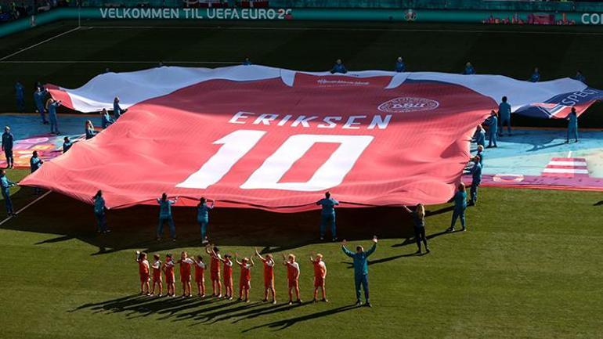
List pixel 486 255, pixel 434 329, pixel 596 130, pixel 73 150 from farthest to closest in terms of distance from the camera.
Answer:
pixel 596 130 → pixel 73 150 → pixel 486 255 → pixel 434 329

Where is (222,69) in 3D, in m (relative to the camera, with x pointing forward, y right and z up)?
(45.09, -3.18, 4.01)

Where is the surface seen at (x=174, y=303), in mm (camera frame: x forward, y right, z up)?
(27328, -3084, -3245)

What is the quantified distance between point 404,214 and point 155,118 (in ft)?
34.8

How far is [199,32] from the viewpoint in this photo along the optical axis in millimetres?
62031

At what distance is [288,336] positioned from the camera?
987 inches

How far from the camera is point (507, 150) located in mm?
40500

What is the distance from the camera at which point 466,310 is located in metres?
26.2

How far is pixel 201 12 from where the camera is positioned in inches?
2552

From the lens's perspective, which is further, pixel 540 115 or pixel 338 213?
pixel 540 115

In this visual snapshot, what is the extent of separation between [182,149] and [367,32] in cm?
2586

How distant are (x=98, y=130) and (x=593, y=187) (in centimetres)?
1958

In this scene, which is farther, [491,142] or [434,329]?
[491,142]

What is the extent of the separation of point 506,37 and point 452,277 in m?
31.3

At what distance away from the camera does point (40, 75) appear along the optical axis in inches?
2148

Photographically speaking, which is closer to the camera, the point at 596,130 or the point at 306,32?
the point at 596,130

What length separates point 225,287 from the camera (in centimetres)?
2783

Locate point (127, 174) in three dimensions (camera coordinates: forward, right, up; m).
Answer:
(34.25, -5.29, -0.17)

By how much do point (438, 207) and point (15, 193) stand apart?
536 inches

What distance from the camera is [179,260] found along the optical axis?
28.4 m

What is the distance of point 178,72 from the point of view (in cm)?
4528

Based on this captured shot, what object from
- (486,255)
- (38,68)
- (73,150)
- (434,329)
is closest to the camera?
(434,329)

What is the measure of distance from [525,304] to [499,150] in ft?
47.9
